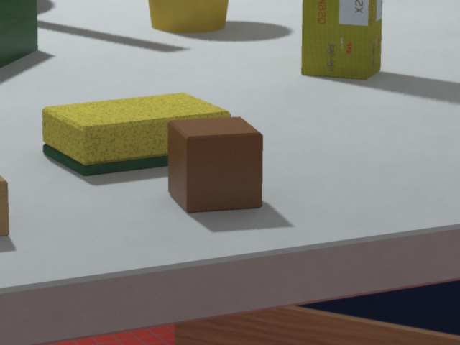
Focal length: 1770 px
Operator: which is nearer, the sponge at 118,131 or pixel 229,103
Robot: the sponge at 118,131
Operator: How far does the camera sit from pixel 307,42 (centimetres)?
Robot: 125.2 centimeters
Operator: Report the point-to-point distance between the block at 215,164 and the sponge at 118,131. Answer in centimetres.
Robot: 9.6 centimeters
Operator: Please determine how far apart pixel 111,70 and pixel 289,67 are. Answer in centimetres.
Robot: 12.9 centimeters
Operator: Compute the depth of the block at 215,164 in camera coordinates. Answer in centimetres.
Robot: 90.6 centimeters
